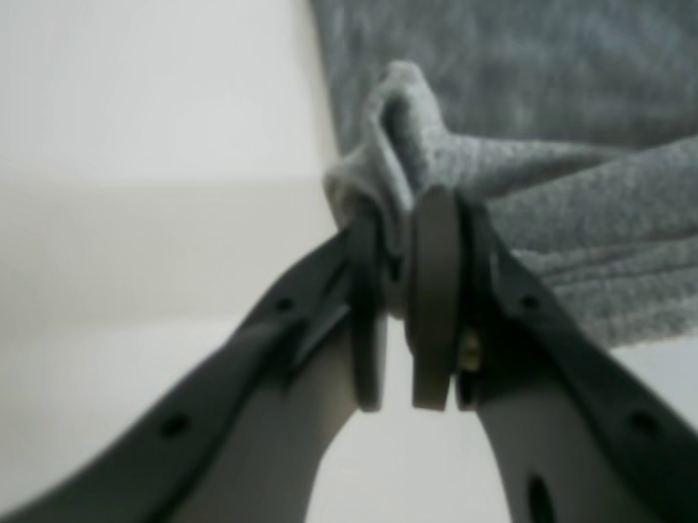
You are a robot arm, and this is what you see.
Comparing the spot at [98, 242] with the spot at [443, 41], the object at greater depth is the spot at [98, 242].
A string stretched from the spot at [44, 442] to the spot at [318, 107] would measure 193 mm.
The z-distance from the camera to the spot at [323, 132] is 212 mm.
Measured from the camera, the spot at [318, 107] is 211 mm away.
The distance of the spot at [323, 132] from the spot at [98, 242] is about 108 mm.
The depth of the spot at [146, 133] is 227 mm.
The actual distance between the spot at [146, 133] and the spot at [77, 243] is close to 57 mm.
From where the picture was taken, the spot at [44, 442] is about 251 mm away.
